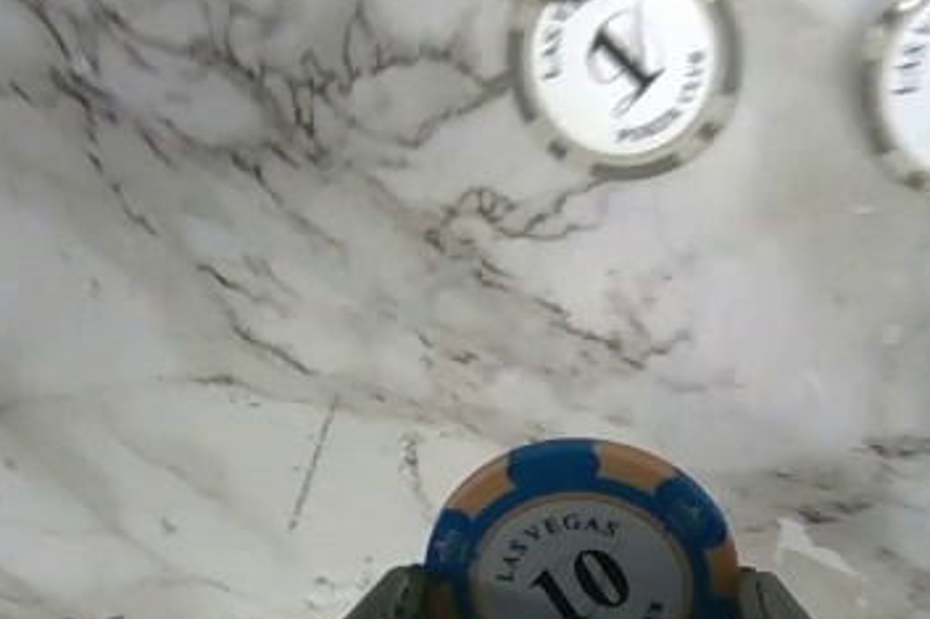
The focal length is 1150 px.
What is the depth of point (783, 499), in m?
0.221
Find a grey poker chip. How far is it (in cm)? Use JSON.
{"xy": [625, 51], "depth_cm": 19.6}
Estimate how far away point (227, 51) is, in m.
0.206
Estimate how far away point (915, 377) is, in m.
0.210
